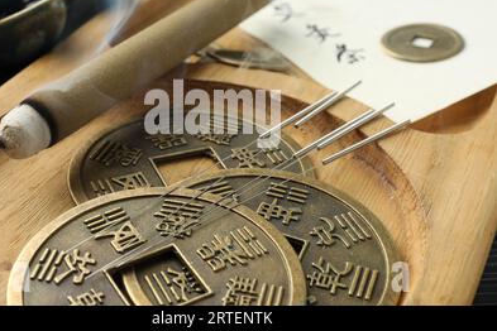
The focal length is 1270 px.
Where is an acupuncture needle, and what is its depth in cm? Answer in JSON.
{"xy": [252, 197], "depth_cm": 20.7}
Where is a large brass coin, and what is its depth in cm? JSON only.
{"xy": [162, 254], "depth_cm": 19.6}
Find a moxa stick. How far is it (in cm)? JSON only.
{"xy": [132, 63], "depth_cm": 22.9}
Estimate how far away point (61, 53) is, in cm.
25.1
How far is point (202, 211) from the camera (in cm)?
20.2
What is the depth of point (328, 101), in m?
0.23
